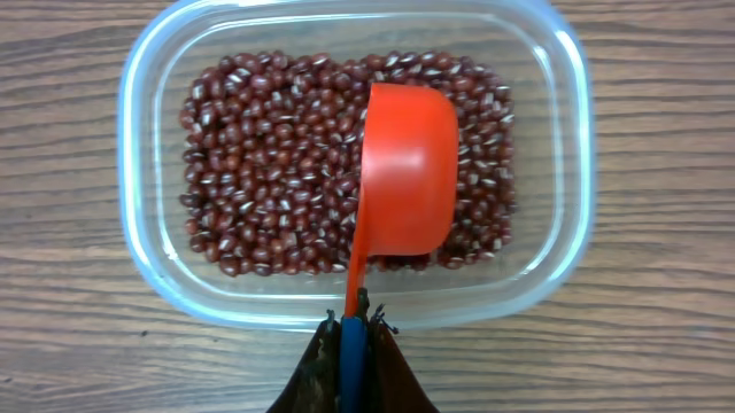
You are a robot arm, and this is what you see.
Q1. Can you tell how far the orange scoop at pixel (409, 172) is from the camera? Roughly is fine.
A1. 11 centimeters.

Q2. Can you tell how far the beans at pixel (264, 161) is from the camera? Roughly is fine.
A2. 15 centimeters.

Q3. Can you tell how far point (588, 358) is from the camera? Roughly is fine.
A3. 19 centimeters.

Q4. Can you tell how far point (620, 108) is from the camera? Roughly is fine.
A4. 20 centimeters.

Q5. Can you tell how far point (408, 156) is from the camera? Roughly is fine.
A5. 11 centimeters.

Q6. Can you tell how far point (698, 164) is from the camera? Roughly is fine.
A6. 20 centimeters.

